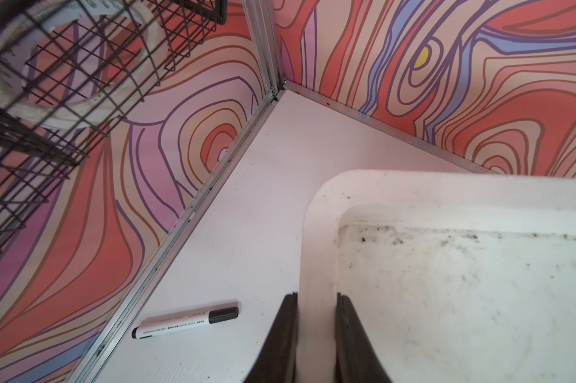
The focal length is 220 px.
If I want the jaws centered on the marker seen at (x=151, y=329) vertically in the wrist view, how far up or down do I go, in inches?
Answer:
down: 8.6
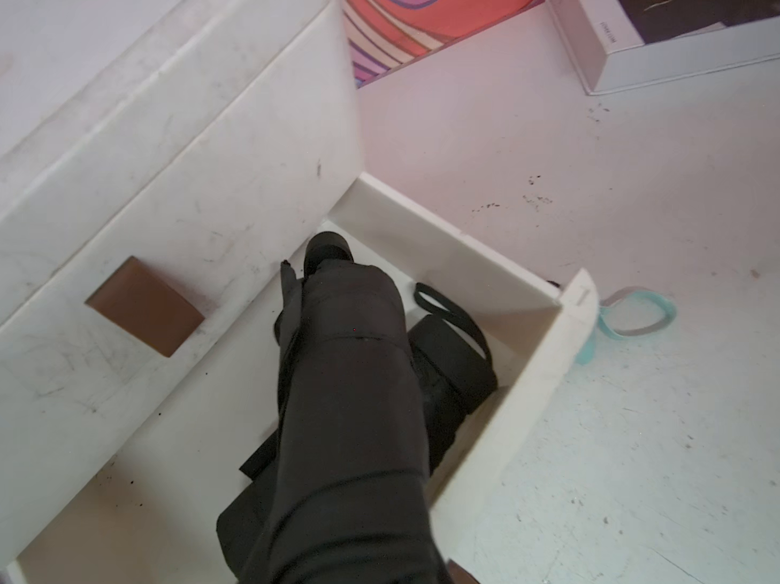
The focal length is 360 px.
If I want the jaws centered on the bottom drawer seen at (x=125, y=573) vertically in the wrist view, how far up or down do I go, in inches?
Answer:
down: 4.5
